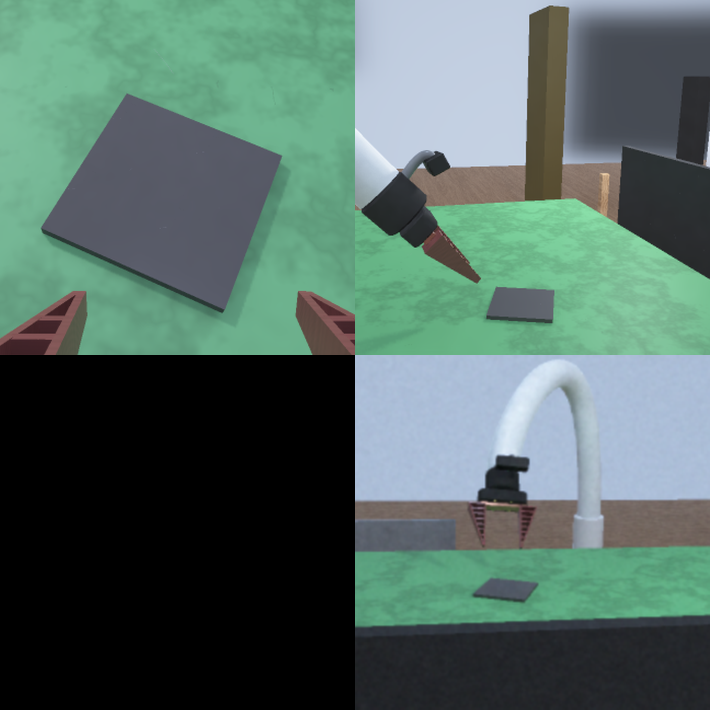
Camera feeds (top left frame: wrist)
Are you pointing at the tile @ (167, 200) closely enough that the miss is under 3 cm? Yep.
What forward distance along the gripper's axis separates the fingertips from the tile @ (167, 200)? 9.0 cm.
